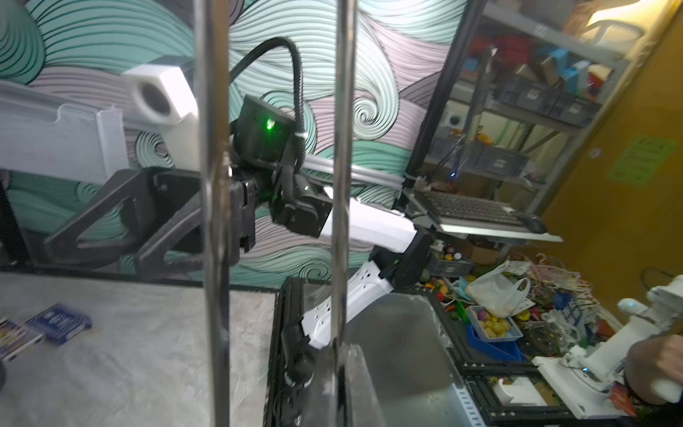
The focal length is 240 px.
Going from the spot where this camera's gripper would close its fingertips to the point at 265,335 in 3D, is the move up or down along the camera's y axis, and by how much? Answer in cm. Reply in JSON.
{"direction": "down", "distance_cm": 24.3}

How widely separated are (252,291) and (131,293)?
31.0 cm

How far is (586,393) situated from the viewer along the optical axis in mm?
626

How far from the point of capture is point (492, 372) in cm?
68.6

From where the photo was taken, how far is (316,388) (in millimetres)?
70

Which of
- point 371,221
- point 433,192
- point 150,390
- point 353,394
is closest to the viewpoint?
point 353,394

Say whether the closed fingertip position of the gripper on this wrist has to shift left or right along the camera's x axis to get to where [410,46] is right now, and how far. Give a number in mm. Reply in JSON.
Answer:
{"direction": "right", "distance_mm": 167}

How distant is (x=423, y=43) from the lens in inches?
21.49

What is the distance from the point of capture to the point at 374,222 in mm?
388

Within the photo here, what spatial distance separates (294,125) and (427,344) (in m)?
0.733

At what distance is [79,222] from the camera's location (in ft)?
0.498

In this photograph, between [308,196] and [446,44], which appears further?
[446,44]

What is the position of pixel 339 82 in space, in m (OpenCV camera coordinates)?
(0.001, -0.033, 0.062)

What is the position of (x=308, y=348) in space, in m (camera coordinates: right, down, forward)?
(-0.058, 0.248, 0.484)

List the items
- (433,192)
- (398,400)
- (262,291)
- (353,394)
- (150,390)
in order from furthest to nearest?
1. (262,291)
2. (433,192)
3. (398,400)
4. (150,390)
5. (353,394)

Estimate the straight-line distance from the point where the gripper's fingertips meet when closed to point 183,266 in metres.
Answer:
0.121

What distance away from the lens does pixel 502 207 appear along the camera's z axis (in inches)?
28.71

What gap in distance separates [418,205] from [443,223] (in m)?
0.085

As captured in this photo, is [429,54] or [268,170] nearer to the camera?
[268,170]

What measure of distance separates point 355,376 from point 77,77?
0.761 meters

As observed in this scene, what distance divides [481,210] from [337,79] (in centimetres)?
72.6

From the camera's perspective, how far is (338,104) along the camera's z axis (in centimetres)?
6.4

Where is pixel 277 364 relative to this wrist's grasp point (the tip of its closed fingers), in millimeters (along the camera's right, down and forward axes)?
(-144, 283, 484)

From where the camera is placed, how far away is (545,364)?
69.3 cm

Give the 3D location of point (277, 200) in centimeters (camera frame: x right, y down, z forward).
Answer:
(-7.6, -2.0, 30.4)

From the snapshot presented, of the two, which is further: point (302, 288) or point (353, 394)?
point (302, 288)
